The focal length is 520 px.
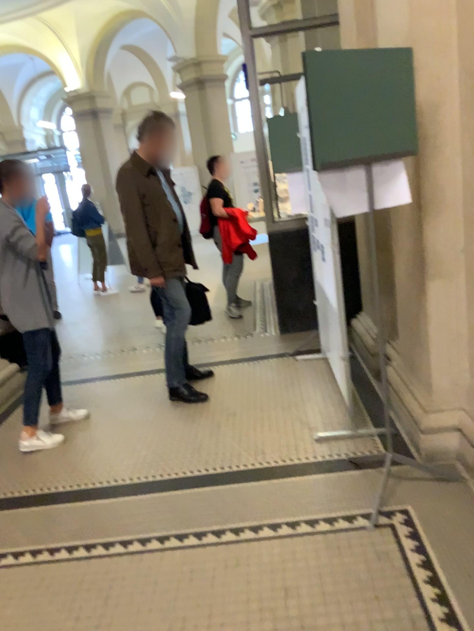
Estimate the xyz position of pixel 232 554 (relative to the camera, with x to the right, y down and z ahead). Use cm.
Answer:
(-2, 95, 206)

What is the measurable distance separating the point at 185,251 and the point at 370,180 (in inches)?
76.3

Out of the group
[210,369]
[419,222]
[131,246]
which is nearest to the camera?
[419,222]

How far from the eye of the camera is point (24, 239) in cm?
299

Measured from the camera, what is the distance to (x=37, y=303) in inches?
121

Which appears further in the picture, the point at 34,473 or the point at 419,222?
the point at 34,473

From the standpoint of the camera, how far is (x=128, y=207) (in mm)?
3432

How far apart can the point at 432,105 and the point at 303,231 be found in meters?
2.26

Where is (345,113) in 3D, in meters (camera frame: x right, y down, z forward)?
(0.40, -0.74, 1.92)

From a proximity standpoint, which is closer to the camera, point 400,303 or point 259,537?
point 259,537

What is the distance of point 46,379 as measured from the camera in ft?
10.6

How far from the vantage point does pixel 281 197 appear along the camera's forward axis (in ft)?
13.0

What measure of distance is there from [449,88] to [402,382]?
4.96ft

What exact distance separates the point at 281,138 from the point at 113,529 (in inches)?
111

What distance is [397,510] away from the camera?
2174 millimetres

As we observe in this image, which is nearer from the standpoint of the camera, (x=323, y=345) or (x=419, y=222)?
(x=419, y=222)

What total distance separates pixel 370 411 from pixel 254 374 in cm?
111

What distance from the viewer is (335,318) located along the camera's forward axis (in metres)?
3.15

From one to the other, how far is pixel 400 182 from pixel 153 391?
248 centimetres

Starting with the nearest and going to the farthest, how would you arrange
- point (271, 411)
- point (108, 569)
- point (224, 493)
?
point (108, 569) < point (224, 493) < point (271, 411)

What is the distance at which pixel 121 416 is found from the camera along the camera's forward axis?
3.52 metres

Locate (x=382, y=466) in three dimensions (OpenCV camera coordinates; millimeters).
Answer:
(677, 713, 2443)

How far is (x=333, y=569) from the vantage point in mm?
1922
